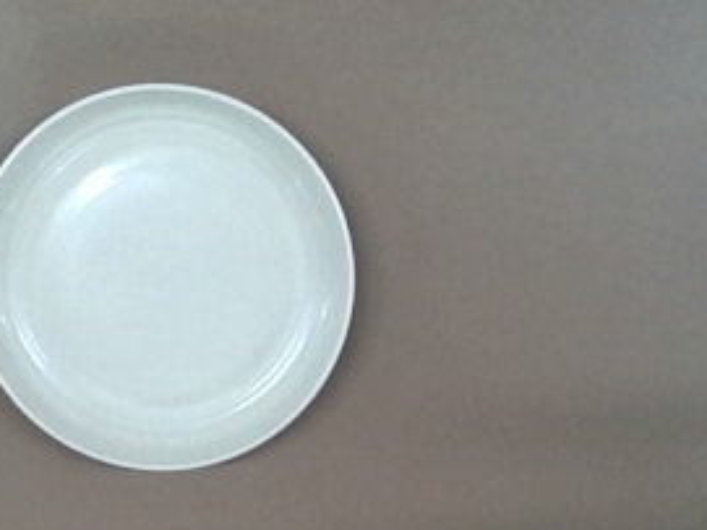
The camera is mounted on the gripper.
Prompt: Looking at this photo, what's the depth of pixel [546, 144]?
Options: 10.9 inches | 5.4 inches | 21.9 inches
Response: 21.9 inches

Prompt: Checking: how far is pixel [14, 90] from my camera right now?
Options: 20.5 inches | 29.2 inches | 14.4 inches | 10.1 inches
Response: 20.5 inches

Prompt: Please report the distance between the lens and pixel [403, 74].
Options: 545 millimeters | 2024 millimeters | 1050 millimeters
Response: 545 millimeters

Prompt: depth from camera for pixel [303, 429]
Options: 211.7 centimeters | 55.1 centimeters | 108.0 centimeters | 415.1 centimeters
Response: 55.1 centimeters

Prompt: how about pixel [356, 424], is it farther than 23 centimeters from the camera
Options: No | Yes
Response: Yes

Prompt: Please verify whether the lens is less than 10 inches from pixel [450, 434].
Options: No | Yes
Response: No

